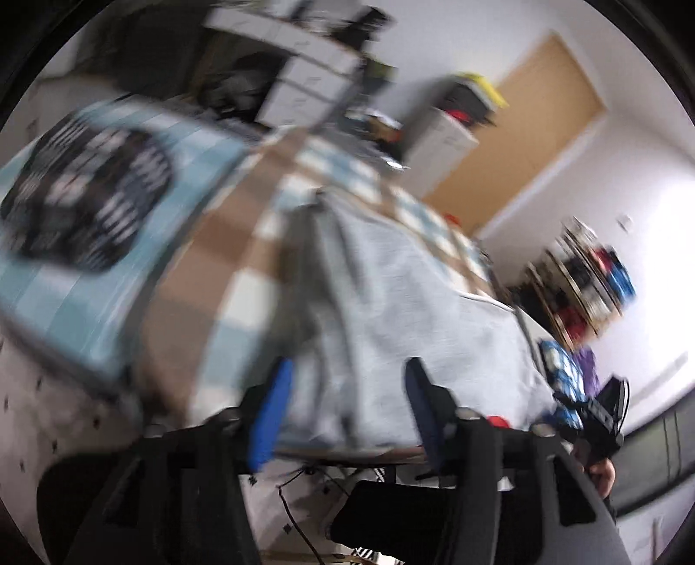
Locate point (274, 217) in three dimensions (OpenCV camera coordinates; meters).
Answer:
(-0.106, -0.115, 0.367)

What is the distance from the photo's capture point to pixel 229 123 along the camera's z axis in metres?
1.264

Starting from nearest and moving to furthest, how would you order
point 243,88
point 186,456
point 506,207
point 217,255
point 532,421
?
1. point 186,456
2. point 217,255
3. point 532,421
4. point 243,88
5. point 506,207

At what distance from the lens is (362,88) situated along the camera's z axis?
1.255 meters

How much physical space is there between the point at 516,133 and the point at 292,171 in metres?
2.068

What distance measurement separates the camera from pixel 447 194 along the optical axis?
203.4 cm

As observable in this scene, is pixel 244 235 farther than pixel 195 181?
No

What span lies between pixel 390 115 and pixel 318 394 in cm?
194.8

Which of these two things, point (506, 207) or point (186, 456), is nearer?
point (186, 456)

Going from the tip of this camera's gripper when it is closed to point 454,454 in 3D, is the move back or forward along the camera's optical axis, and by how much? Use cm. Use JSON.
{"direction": "back", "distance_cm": 6.2}

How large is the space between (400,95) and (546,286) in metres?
1.599

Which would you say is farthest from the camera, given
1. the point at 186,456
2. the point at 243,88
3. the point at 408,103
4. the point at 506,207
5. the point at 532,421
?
the point at 506,207

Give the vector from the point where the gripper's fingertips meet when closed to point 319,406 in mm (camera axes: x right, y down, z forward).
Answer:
(-26, 70, 112)

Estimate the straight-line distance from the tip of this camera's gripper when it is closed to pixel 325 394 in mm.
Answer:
136

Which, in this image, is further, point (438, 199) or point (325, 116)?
point (438, 199)

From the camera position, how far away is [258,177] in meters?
0.403

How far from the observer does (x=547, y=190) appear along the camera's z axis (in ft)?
5.672

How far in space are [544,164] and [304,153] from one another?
2278 mm

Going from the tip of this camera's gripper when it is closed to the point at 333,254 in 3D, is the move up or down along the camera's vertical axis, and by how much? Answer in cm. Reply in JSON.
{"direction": "up", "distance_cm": 8.6}

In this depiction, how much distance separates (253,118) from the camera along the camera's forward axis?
50.38 inches

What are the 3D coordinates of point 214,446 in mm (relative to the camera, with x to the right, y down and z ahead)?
(-42, 47, 67)

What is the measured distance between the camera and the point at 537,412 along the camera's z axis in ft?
1.296

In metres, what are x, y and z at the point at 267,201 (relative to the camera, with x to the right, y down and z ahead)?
(-0.122, -0.146, 0.379)

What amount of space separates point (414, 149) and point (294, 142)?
3.652 feet

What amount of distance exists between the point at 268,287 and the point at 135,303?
0.567ft

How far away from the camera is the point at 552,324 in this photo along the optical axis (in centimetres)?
122.2

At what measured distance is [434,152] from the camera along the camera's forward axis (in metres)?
1.368
